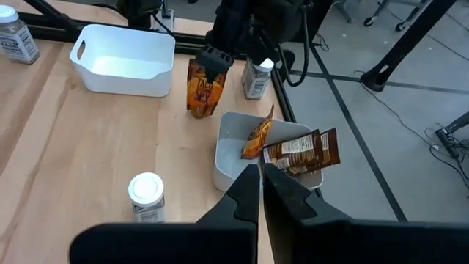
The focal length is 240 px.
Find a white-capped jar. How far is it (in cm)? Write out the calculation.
Position in the image: (145, 185)
Opposite edges: (130, 197), (163, 197)
Size in pixels = 163 - 130 = 33 px
Actual size: about 4.1 cm
Depth = focal length * actual size / size in pixels = 240 * 4.1 / 33 = 29.8 cm
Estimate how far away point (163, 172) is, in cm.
44.1
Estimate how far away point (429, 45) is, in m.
3.262
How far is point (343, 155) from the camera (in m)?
1.689
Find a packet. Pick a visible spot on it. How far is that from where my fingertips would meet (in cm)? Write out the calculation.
Where the fingertips would meet: at (258, 173), depth: about 10.9 cm
Packet: at (204, 92), depth: about 49.5 cm
Ahead = object depth - fingertip depth = 49.5 - 10.9 = 38.6 cm
Right of the fingertips: about -7.5 cm
Down from the fingertips: about -10.3 cm
Straight-line distance = sqrt(ahead^2 + right^2 + down^2) = sqrt(38.6^2 + (-7.5)^2 + (-10.3)^2) = 40.6 cm
